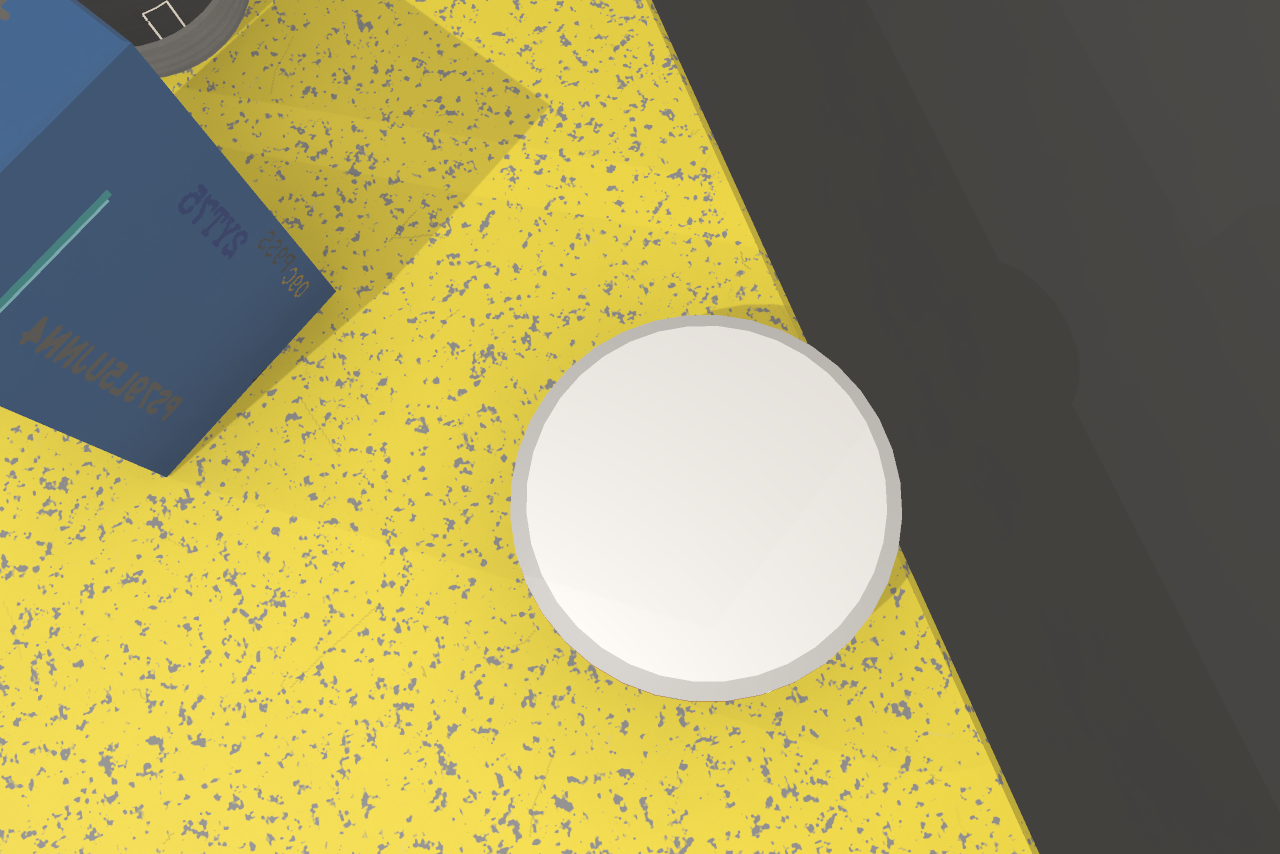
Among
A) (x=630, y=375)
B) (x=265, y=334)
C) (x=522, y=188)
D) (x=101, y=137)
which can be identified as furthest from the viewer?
(x=522, y=188)

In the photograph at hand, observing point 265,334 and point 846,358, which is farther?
point 846,358

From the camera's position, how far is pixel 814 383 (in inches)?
9.37

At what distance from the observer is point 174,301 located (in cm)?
22.7

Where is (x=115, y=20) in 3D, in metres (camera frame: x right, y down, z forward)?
(-0.131, -0.102, 0.273)

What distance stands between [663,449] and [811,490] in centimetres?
3.3

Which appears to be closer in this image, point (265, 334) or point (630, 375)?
point (630, 375)

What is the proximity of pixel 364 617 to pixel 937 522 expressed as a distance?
68.6 cm

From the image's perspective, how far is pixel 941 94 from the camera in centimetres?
58.2

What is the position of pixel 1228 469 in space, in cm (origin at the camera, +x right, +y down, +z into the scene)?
(24.6, 1.8, 45.6)

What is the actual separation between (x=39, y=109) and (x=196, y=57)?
0.456 feet

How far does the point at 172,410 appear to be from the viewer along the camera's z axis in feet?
0.832

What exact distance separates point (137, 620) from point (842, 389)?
0.580 feet

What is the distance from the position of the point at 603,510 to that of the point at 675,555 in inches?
0.71

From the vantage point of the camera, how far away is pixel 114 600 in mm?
265

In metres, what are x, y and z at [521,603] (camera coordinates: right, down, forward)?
(-0.029, 0.043, 0.263)

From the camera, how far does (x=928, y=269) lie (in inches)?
27.28

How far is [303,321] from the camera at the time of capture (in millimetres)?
278

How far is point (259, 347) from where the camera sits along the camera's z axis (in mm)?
268

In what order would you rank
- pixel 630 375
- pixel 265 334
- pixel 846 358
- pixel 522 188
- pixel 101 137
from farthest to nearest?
1. pixel 846 358
2. pixel 522 188
3. pixel 265 334
4. pixel 630 375
5. pixel 101 137

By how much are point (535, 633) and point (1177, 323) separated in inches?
12.84

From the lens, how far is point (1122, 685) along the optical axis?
0.644 m

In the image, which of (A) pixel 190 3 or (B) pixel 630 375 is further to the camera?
(A) pixel 190 3
